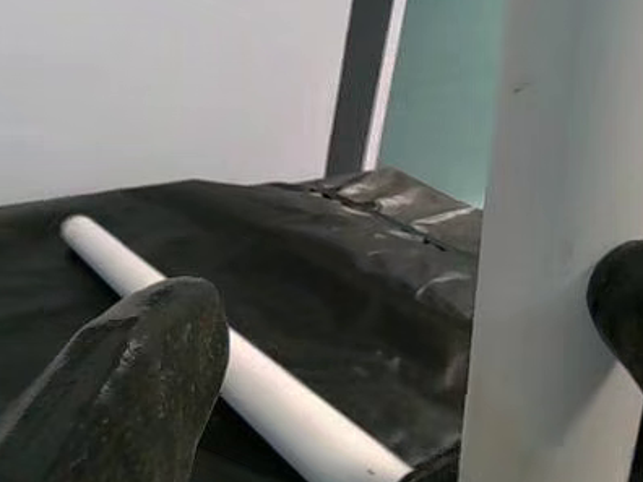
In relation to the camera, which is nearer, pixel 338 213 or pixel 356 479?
pixel 356 479

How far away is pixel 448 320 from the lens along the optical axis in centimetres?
50.6

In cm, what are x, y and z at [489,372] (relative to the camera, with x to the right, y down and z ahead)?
(2.8, 2.2, 10.8)

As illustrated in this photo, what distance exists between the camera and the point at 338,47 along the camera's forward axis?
2.680 feet

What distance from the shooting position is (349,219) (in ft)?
2.11

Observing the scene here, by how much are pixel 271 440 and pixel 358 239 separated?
0.29 m

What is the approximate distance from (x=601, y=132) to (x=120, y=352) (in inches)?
2.76

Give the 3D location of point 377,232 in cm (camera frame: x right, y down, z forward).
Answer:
(5.3, -0.8, 62.2)

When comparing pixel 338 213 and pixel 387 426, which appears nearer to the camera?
pixel 387 426

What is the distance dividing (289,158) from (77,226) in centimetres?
37.0

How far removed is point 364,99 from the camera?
0.83 meters

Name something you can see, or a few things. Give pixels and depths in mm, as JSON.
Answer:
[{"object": "leg", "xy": [599, 148], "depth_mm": 93}]

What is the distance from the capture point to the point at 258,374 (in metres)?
0.35

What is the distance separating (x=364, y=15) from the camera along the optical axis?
0.79 m

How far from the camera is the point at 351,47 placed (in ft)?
2.62

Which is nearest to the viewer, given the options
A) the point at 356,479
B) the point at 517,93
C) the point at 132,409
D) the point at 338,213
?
the point at 132,409

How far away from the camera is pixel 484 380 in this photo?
10.9 cm

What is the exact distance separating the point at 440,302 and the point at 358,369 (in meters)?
0.11
